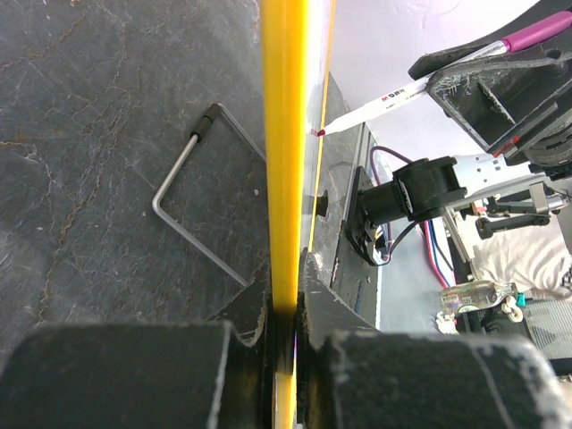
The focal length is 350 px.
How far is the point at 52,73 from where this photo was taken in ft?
0.68

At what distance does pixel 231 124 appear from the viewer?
0.35 meters

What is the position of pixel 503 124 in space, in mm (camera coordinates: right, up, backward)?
(145, 62, -237)

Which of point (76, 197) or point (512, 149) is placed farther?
point (512, 149)

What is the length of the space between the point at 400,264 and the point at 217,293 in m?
0.51

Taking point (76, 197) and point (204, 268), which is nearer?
point (76, 197)

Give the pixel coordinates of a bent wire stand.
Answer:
(176, 225)

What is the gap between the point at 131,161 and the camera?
234mm

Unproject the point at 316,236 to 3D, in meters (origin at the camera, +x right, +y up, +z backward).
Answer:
(0.031, -0.026, -0.428)

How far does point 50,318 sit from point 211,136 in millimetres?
196

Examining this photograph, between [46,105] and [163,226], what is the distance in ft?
0.32

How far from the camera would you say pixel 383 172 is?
816mm

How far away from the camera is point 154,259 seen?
22.5cm

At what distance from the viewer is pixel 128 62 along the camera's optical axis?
10.21 inches

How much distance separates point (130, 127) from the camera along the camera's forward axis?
0.24 m

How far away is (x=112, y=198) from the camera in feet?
0.70

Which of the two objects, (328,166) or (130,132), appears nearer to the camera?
(130,132)

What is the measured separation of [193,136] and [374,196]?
337 mm
